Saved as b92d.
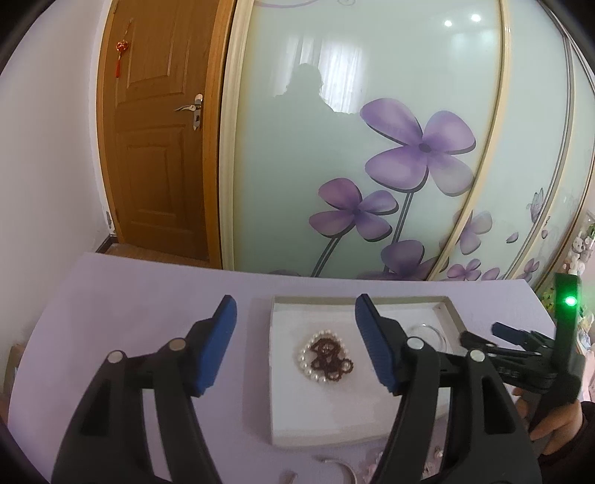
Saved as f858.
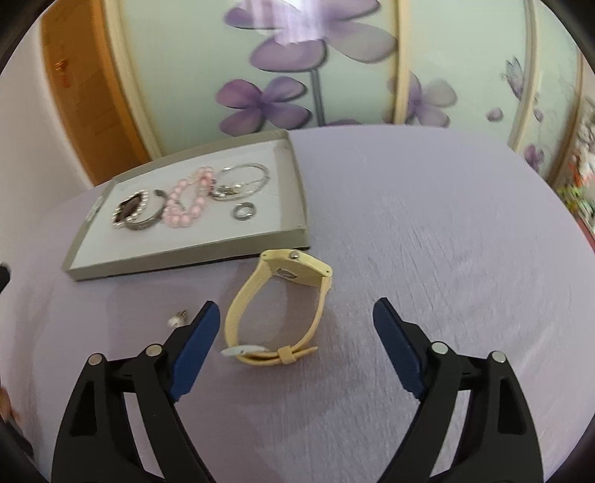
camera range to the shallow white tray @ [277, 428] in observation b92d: 17.3 cm
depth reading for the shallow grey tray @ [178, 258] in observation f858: 17.1 cm
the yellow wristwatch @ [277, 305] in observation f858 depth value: 15.6 cm
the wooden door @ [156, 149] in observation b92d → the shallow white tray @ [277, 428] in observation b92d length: 129.4 cm
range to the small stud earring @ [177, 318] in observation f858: 14.5 cm
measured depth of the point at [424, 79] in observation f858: 55.0 cm
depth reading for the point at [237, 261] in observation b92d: 77.3 cm
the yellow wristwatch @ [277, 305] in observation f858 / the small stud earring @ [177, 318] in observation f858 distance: 7.6 cm
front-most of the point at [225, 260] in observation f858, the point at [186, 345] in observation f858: The point at [186, 345] in observation f858
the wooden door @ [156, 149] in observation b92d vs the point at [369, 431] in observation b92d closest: The point at [369, 431] in observation b92d
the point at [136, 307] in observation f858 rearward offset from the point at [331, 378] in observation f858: 3.9 cm
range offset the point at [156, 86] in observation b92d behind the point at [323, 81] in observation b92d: 33.5 cm
